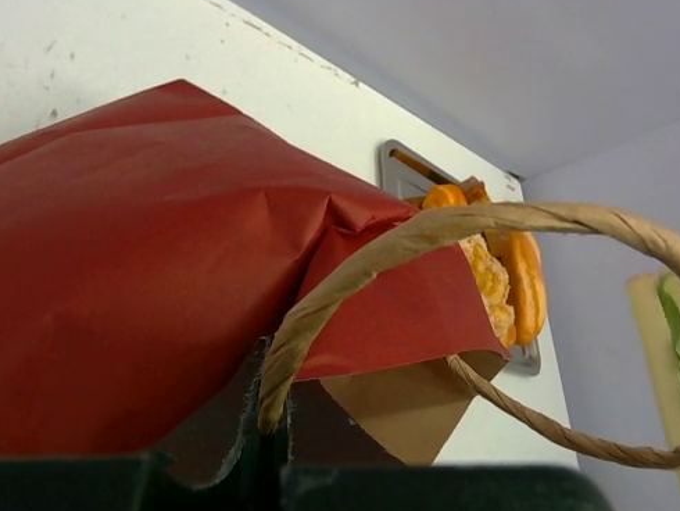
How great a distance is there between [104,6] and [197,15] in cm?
9.7

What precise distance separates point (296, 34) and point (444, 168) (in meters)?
0.292

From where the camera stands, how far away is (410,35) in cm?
65.8

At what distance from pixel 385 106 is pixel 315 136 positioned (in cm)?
17.0

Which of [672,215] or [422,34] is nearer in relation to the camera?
[422,34]

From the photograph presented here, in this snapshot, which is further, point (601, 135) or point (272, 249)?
point (601, 135)

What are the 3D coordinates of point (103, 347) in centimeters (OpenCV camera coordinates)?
(-6.8, 2.7, 15.2)

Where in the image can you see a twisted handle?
(532, 215)

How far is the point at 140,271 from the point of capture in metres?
0.166

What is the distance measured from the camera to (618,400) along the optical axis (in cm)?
84.3

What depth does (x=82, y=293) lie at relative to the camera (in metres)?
0.159

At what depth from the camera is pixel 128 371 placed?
15.1 cm

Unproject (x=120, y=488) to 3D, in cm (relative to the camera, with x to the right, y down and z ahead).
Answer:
(-1.3, 1.4, 3.2)

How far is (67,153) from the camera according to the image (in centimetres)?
23.5

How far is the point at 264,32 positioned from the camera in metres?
0.571

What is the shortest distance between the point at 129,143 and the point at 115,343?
0.127 meters

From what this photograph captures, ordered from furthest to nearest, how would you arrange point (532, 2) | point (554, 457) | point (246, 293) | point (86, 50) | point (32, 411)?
point (554, 457) > point (532, 2) > point (86, 50) > point (246, 293) > point (32, 411)

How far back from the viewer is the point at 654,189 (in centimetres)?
87.9
